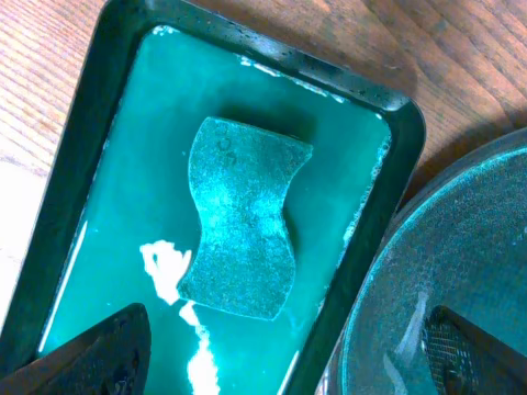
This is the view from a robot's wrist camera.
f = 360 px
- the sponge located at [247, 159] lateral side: Left.
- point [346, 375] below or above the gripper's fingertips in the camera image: Below.
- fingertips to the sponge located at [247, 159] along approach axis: 0.129 m.
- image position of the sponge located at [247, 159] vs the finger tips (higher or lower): Higher.
